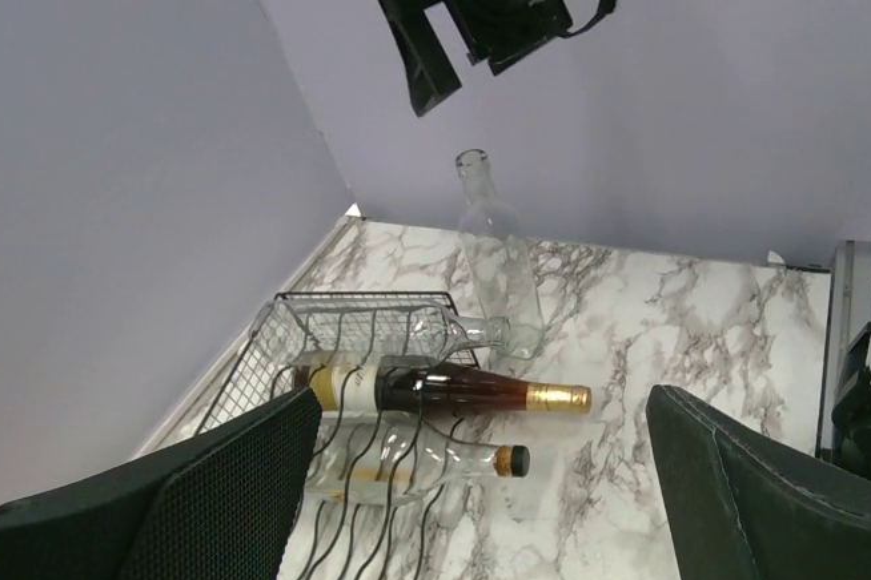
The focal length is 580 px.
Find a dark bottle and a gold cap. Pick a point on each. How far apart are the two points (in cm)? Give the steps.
Dark bottle: pixel (412, 385), depth ≈ 59.8 cm
Gold cap: pixel (557, 398), depth ≈ 57.6 cm
Difference across the image ≈ 14.9 cm
Depth difference = 59.8 - 57.6 = 2.2 cm
Total distance = sqrt(difference across the image^2 + depth difference^2) = sqrt(14.9^2 + 2.2^2) = 15.1 cm
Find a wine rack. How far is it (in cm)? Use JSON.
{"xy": [357, 544], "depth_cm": 56.4}
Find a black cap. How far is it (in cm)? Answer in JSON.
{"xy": [518, 464], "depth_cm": 51.6}
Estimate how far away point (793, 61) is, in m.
0.581
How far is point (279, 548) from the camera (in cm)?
12.3
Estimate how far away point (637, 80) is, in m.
0.657
